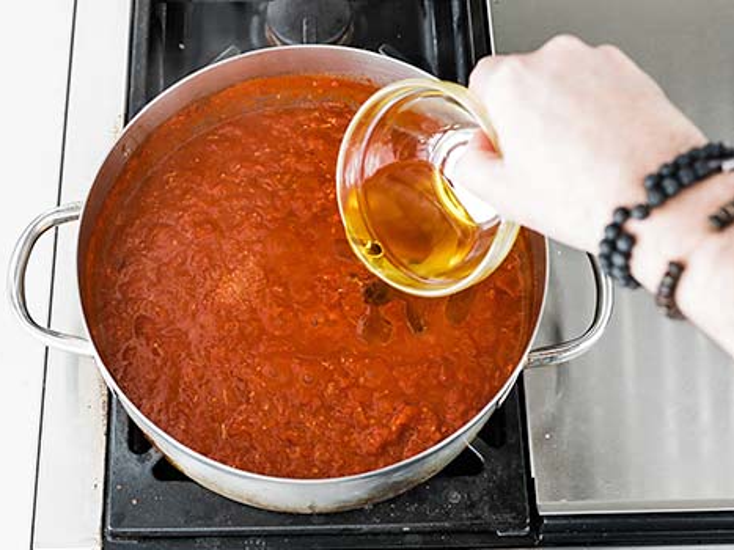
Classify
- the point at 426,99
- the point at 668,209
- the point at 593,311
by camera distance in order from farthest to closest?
the point at 593,311
the point at 426,99
the point at 668,209

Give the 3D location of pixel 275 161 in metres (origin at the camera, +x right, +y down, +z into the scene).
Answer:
(-0.09, -0.11, 1.07)

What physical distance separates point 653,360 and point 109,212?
0.53m

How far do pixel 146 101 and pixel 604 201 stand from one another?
2.00ft

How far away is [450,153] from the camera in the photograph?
2.82ft

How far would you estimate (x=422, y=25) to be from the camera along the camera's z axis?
119cm

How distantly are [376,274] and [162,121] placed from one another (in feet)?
0.88

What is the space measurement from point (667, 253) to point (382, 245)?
318 mm

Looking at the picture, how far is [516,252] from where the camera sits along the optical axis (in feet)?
3.38

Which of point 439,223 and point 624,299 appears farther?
point 624,299

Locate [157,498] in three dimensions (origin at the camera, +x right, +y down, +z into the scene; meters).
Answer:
(-0.18, 0.20, 0.96)

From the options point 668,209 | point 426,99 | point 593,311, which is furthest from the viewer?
point 593,311

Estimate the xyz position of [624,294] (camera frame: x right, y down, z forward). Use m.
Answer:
(0.25, 0.02, 1.08)

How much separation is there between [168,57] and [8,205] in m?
0.23

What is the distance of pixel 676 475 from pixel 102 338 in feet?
1.73

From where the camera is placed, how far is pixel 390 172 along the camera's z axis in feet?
3.03

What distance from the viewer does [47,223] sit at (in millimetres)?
941

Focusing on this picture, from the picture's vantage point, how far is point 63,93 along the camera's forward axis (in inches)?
45.3

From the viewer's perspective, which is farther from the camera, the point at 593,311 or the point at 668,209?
the point at 593,311

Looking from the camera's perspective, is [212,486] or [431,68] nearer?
[212,486]

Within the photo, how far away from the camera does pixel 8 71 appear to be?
1161 millimetres

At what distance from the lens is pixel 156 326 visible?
981 millimetres

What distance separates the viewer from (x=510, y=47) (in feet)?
3.81
